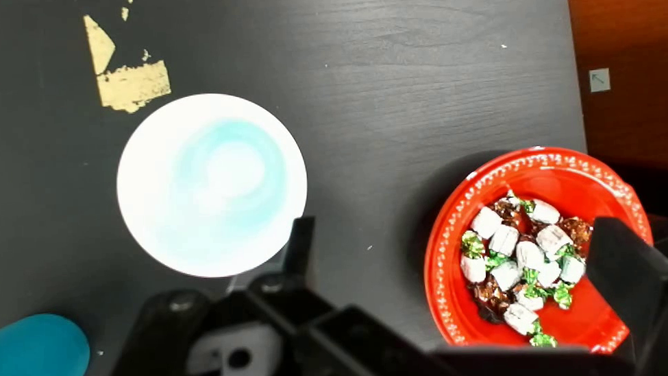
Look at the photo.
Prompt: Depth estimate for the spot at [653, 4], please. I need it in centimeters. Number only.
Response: 116.3

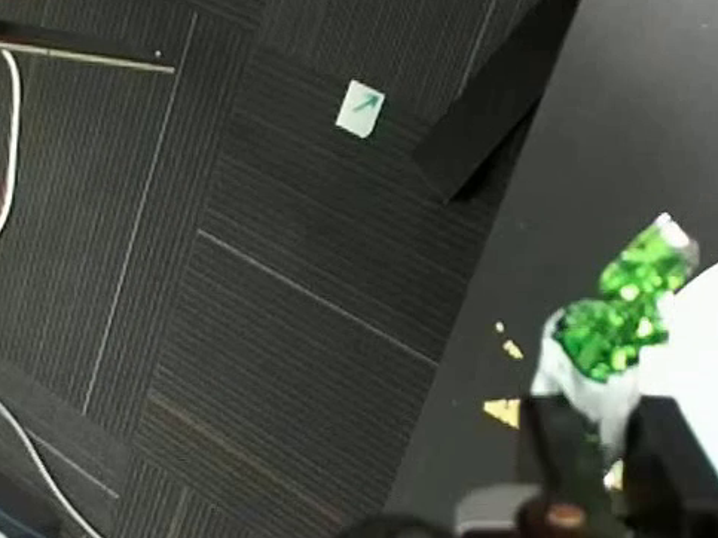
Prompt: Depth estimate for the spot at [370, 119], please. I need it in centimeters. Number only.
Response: 134.2

